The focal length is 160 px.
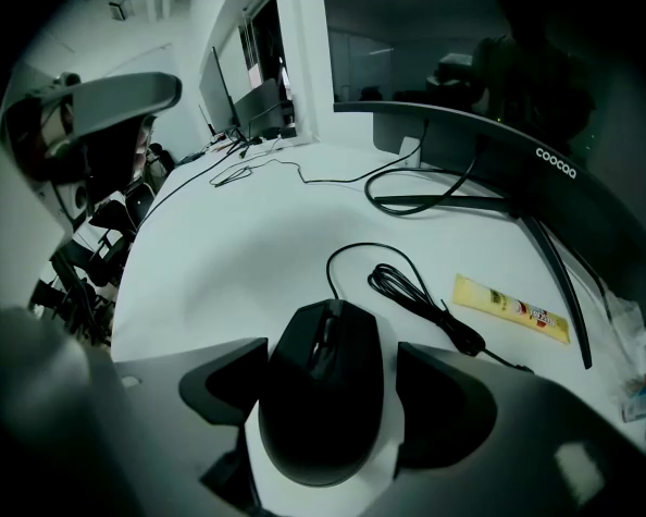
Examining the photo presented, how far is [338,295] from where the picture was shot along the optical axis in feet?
0.425

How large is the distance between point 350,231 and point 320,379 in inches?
5.57

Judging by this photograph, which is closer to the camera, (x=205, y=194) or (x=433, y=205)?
(x=433, y=205)

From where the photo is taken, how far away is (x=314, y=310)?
118mm

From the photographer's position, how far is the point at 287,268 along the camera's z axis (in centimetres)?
15.5

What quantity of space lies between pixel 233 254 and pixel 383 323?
0.172 m

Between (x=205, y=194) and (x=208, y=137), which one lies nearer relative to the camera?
(x=205, y=194)

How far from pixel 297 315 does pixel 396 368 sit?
3.24 inches

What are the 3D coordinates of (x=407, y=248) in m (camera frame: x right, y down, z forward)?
(0.083, -0.010, 0.150)

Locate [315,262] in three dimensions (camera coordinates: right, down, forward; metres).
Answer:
(-0.007, 0.004, 0.154)

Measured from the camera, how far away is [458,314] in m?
0.100

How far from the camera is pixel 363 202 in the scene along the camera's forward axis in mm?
209

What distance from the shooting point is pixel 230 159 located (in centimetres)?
55.5

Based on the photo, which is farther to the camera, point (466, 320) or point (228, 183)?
point (228, 183)

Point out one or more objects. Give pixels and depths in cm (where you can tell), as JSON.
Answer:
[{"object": "white desk", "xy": [232, 258], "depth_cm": 17.5}, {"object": "black computer mouse", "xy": [320, 405]}]

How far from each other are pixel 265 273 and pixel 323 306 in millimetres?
69

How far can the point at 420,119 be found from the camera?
7.87 inches

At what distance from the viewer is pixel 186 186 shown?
1.442 ft
